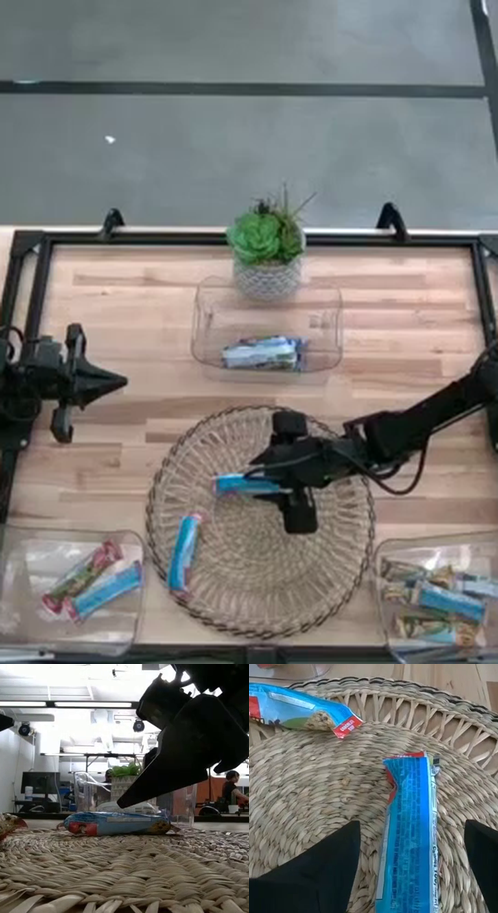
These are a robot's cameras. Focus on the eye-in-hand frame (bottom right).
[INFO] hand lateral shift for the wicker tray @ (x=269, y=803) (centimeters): left: 9.7
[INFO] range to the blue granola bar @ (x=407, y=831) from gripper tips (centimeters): 1.2
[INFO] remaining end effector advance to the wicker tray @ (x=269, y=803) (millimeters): 50
